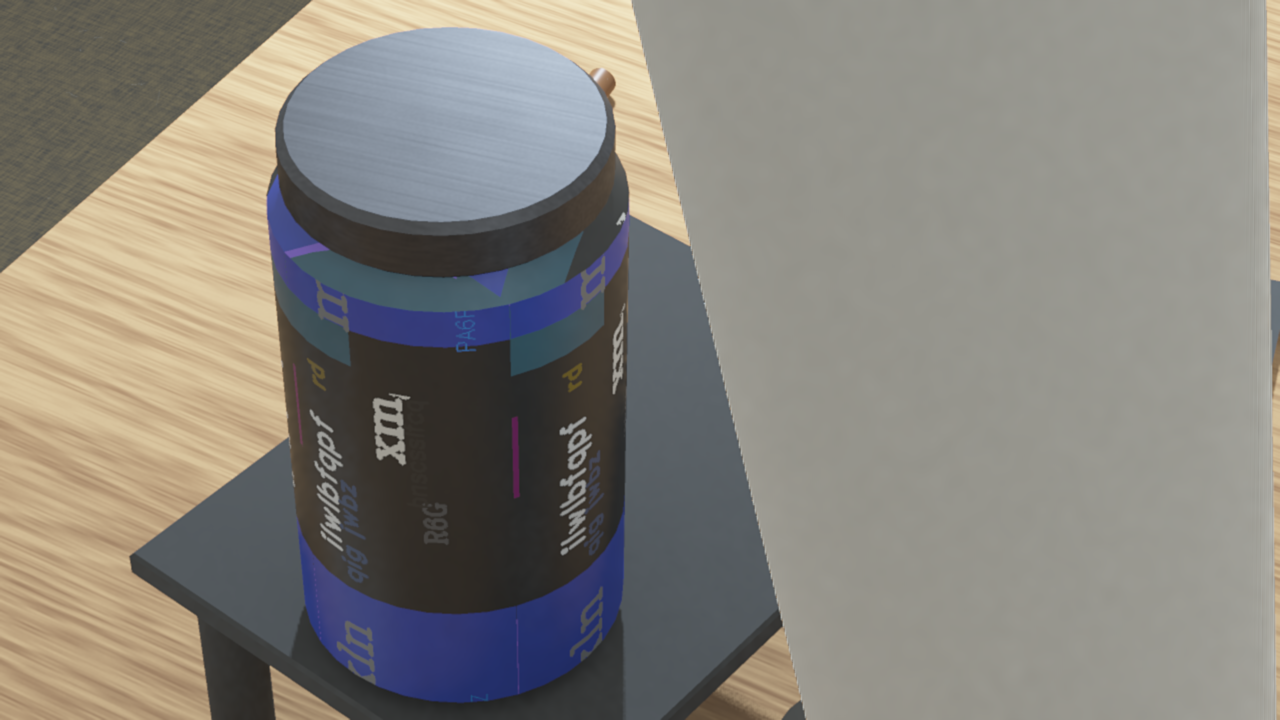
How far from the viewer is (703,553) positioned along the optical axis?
69.6 cm

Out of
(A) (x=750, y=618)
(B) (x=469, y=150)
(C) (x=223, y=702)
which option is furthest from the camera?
(C) (x=223, y=702)

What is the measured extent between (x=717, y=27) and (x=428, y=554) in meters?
0.31

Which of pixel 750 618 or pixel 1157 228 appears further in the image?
pixel 750 618

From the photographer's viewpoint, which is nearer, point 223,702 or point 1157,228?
point 1157,228

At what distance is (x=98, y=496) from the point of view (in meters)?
0.81

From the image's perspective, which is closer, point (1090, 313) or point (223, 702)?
point (1090, 313)

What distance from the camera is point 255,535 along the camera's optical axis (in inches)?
27.48

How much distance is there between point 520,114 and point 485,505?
0.09m

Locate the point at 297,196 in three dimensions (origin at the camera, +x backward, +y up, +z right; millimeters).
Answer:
(-571, 34, -72)

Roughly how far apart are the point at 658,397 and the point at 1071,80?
1.391 ft

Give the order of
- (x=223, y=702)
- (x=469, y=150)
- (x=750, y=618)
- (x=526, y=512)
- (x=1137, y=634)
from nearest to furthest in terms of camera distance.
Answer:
(x=1137, y=634), (x=469, y=150), (x=526, y=512), (x=750, y=618), (x=223, y=702)

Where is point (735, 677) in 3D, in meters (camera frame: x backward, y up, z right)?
(-0.763, -0.089, 0.027)

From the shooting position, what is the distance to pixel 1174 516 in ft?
1.27

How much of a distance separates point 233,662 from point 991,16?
1.474 ft

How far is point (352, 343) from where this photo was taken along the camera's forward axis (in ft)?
1.90

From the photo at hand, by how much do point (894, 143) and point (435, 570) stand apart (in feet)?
1.03

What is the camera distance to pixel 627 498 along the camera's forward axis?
71.0 cm

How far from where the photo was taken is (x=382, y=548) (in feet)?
2.03

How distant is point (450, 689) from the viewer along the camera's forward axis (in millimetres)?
647

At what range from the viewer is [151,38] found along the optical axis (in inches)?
97.95

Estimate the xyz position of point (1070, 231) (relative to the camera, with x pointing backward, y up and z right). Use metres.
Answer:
(-0.338, 0.016, 0.053)

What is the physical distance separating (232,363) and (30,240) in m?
1.47
